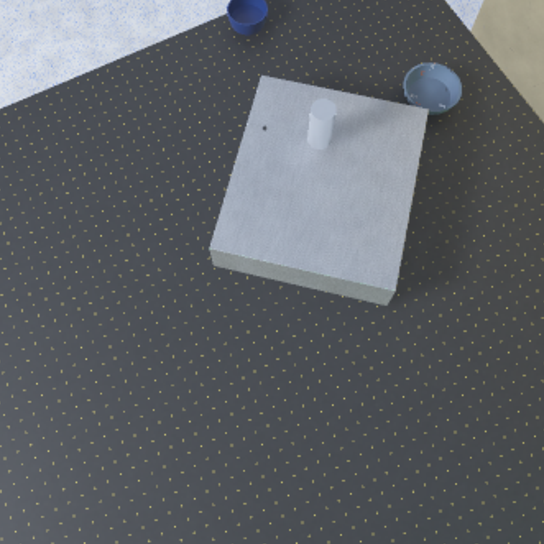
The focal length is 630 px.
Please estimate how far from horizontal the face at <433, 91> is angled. Around 0°
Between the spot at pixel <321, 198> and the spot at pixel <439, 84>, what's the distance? Around 231 millimetres
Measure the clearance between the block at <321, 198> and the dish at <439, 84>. Around 20 millimetres
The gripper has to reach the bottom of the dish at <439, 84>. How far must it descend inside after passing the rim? Around 16 millimetres
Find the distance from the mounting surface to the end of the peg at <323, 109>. Around 55 millimetres
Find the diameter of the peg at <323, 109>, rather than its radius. Around 25 millimetres
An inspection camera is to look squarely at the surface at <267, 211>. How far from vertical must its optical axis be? Around 0°
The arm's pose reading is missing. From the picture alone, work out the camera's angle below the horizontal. Around 71°
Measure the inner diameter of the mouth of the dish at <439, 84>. Around 62 millimetres
